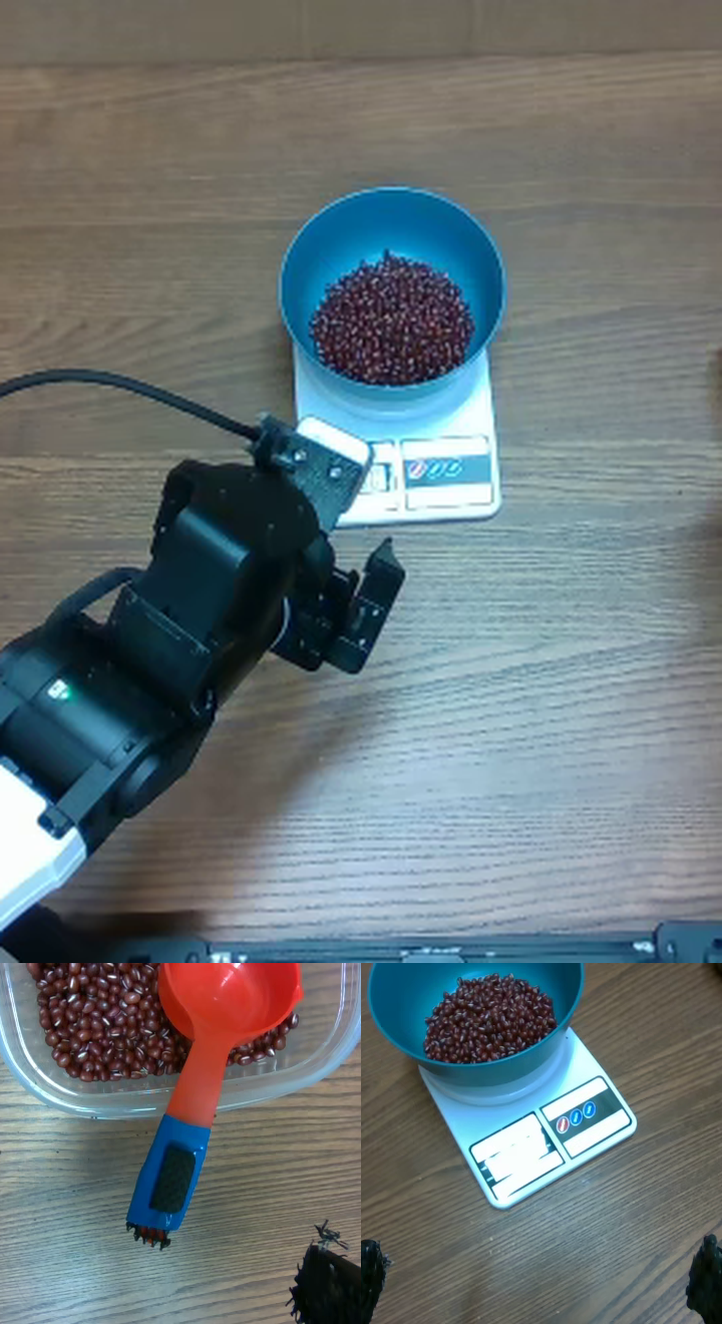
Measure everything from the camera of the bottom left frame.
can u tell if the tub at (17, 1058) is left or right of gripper That's left.
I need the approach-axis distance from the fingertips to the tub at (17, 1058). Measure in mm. Estimated 62mm.
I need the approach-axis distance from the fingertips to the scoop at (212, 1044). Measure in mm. 70mm.
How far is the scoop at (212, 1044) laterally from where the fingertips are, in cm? 2.8cm right to line up with the scoop at (212, 1044).
